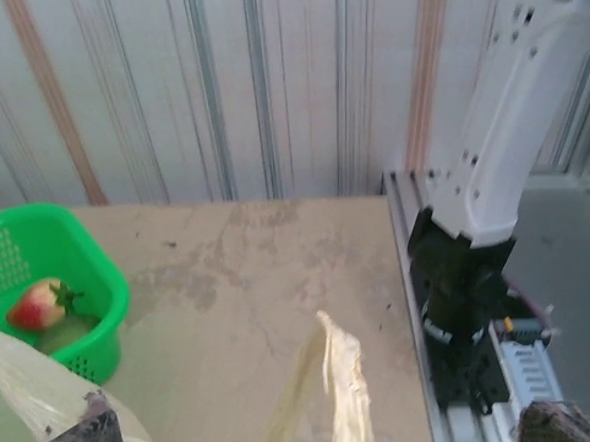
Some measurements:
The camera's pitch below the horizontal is 38 degrees.
